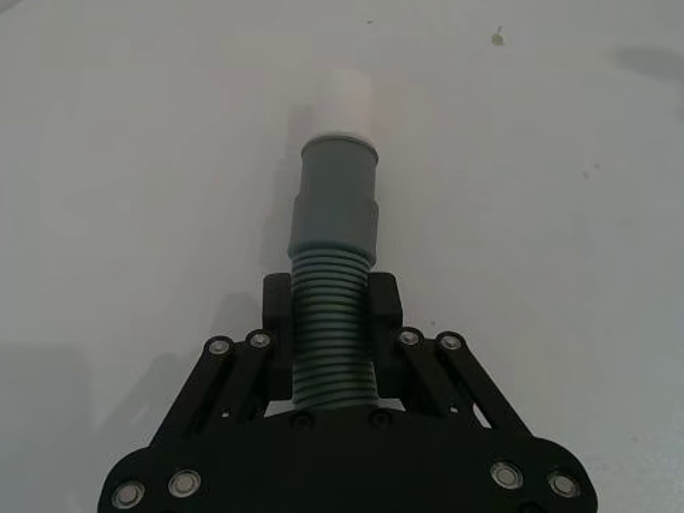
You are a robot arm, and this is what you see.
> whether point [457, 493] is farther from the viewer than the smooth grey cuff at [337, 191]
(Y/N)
N.
